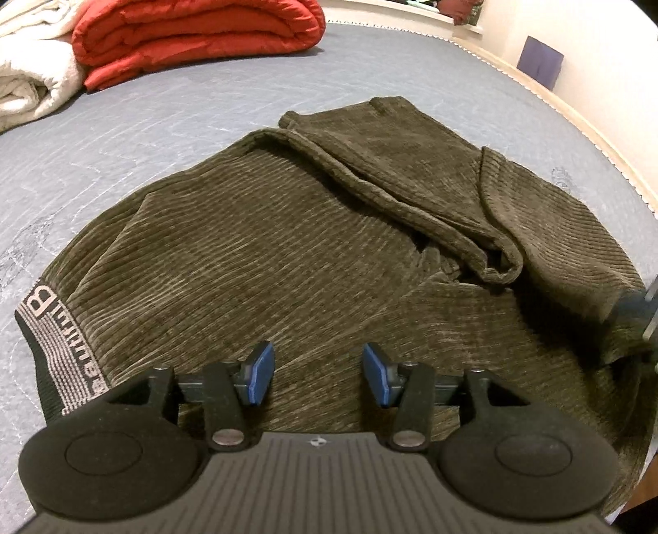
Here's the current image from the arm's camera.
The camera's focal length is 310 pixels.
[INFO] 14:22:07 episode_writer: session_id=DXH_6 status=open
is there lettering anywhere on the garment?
Yes, on the band.
depth check: the folded red quilt at (197, 37) vs the grey-blue mattress at (123, 136), which is farther
the folded red quilt
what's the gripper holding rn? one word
Nothing
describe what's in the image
A dark olive ribbed garment with a lettered band lies rumpled on a grey surface in front of a black gripper with blue tips, with red and white bedding behind it.
So how far away from us is the point at (185, 312) in this picture (cm)?
18.4 cm
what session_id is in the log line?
The session_id is DXH_6.
